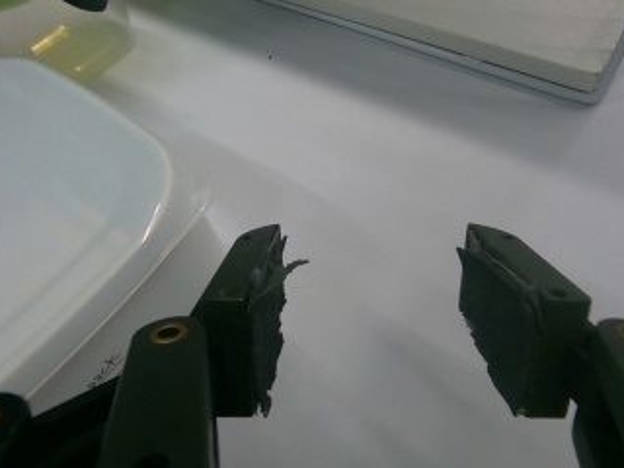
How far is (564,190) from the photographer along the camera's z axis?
0.161 meters

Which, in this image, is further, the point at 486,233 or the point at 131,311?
the point at 131,311

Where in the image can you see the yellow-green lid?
(61, 34)

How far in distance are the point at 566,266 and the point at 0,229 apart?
0.241 m

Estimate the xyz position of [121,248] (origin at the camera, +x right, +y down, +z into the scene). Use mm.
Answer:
(-81, 6, 185)

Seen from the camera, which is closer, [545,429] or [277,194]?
[545,429]

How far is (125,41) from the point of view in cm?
26.9

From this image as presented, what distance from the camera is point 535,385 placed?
7.1cm

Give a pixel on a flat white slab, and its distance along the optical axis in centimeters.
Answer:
[490, 30], 19.5 centimeters

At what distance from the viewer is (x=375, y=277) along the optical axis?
0.514 ft

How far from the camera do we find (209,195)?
19.2cm

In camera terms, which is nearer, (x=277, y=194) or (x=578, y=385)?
(x=578, y=385)

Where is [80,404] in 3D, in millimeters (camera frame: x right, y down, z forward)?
(-34, 26, 65)

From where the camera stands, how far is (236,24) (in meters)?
0.263

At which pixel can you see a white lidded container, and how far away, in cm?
[20,195], 21.2 cm

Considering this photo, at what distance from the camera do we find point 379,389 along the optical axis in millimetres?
136

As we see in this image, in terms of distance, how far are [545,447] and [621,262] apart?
7.0 centimetres

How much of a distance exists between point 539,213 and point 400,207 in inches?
2.08

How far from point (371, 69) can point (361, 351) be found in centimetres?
14.8

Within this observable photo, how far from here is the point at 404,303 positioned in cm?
14.9
